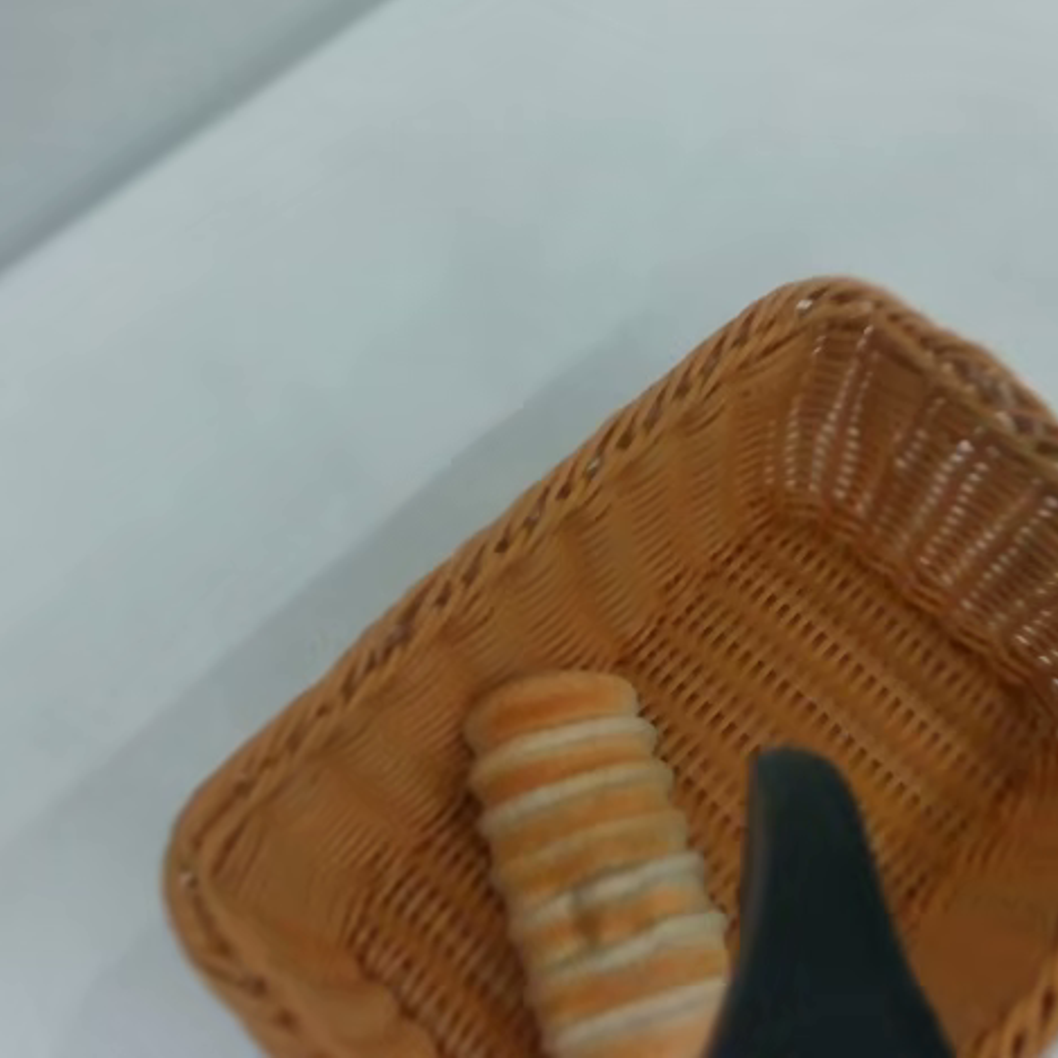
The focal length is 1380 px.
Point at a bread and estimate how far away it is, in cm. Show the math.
Location: (616, 928)
Edge pixels: (504, 899), (686, 845)
Size in pixels = √((686 - 504)² + (899 - 845)²) = 190 px
Actual size ≈ 5.8 cm
Distance = focal length × actual size / size in pixels = 1380 × 5.8 / 190 = 42.1 cm
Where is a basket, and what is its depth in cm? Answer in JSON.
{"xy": [835, 544], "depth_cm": 50.7}
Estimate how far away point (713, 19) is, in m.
0.631
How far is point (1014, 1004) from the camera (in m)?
0.357
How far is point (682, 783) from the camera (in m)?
0.468
